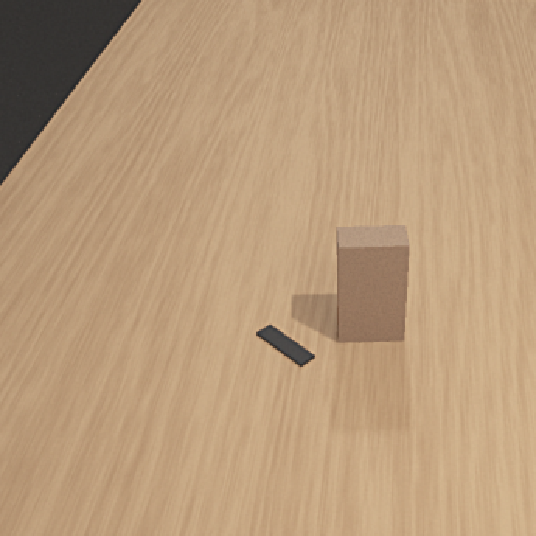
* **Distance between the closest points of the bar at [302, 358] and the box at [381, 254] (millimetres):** 35
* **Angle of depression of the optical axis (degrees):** 36
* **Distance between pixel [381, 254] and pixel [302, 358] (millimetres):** 147
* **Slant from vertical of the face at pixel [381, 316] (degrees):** 0
